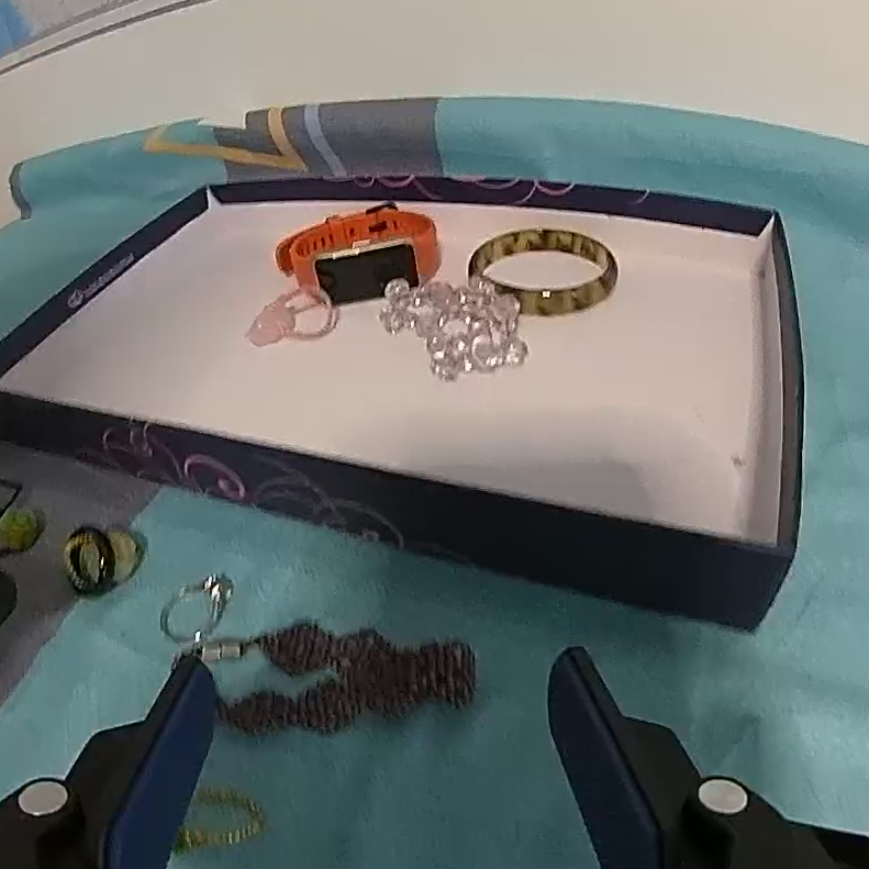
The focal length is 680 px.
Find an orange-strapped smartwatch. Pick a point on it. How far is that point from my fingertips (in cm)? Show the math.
Where the fingertips would meet: pixel (381, 685), depth ≈ 12.9 cm
Orange-strapped smartwatch: pixel (345, 257), depth ≈ 25.7 cm
Ahead = object depth - fingertip depth = 25.7 - 12.9 = 12.8 cm
Right of the fingertips ≈ -1.3 cm
Down from the fingertips ≈ -13.3 cm
Total distance = sqrt(ahead^2 + right^2 + down^2) = sqrt(12.8^2 + (-1.3)^2 + (-13.3)^2) = 18.5 cm
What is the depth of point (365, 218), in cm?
29.7
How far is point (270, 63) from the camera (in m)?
0.379
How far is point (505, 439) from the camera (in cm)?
20.3
